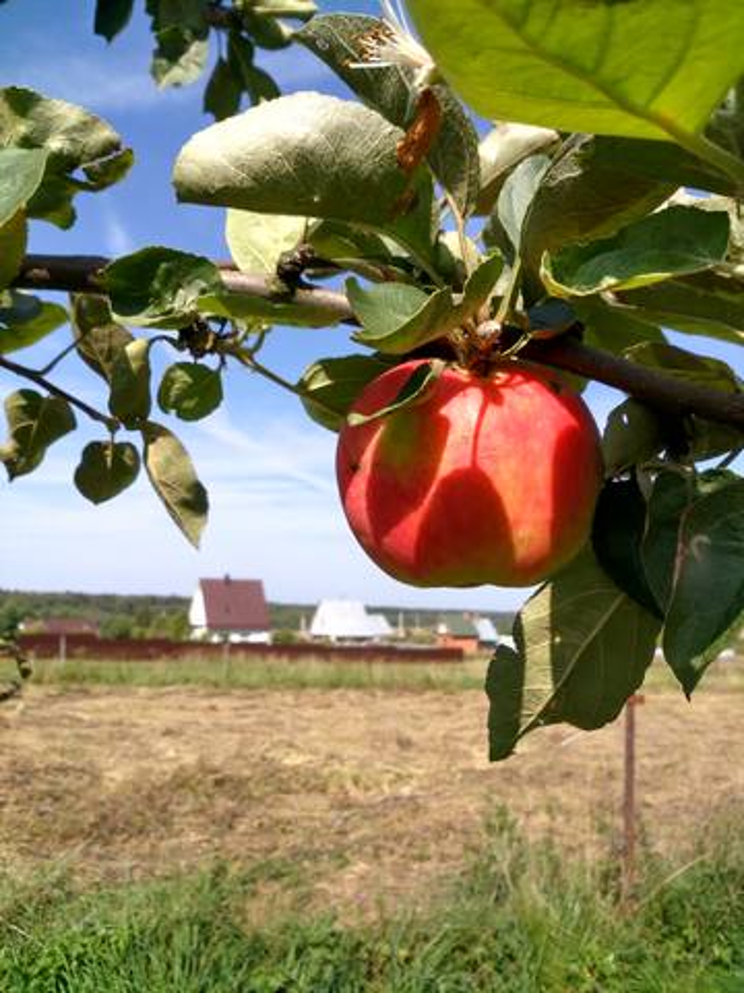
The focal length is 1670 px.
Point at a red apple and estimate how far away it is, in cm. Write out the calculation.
Location: (472, 476)
Edges: (339, 485), (600, 468)
Size in the image = sqrt((600 - 339)**2 + (485 - 468)**2) = 262 px
Physical size ~ 7.3 cm
Depth = focal length * physical size / size in the image = 1670 * 7.3 / 262 = 46.5 cm
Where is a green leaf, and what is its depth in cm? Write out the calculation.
Location: (308, 166)
Edges: (184, 145), (430, 189)
Size in the image = sqrt((430 - 184)**2 + (189 - 145)**2) = 250 px
Physical size ~ 7.0 cm
Depth = focal length * physical size / size in the image = 1670 * 7.0 / 250 = 46.8 cm
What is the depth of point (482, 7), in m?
0.453
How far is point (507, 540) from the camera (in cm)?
46.9
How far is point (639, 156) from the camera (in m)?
0.462
